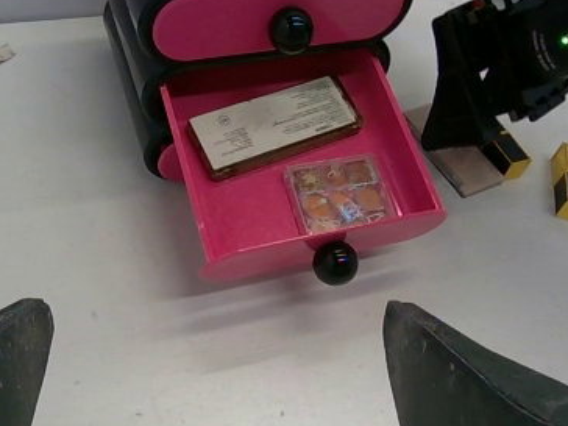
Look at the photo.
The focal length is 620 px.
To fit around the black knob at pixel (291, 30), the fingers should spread 1.1 inches.
